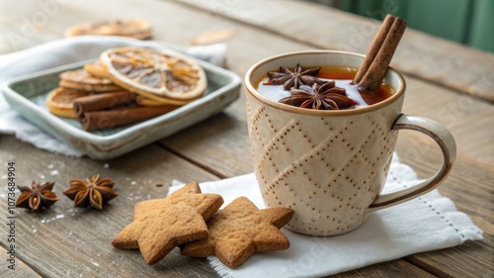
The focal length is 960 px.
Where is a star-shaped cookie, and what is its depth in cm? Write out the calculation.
Pixel: (168, 223)
Edges: (117, 247), (220, 196)
Apparent span = sqrt((220 - 117)^2 + (247 - 196)^2) = 115 px
Real span: about 6.1 cm
Depth = focal length * real span / apparent span = 960 * 6.1 / 115 = 50.9 cm
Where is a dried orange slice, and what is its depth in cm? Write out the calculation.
Pixel: (155, 74)
Edges: (100, 59), (206, 86)
Apparent span = sqrt((206 - 100)^2 + (86 - 59)^2) = 109 px
Real span: about 7.6 cm
Depth = focal length * real span / apparent span = 960 * 7.6 / 109 = 66.9 cm
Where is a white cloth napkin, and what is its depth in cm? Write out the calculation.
Pixel: (357, 244)
Edges: (208, 259), (475, 227)
Apparent span = sqrt((475 - 208)^2 + (259 - 227)^2) = 269 px
Real span: about 14.5 cm
Depth = focal length * real span / apparent span = 960 * 14.5 / 269 = 51.7 cm
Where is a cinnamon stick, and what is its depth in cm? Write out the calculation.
Pixel: (121, 116)
Edges: (79, 122), (177, 106)
Apparent span = sqrt((177 - 79)^2 + (122 - 106)^2) = 99 px
Real span: about 6.6 cm
Depth = focal length * real span / apparent span = 960 * 6.6 / 99 = 64.0 cm
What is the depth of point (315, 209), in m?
0.508
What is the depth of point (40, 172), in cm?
58.9
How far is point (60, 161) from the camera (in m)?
0.602
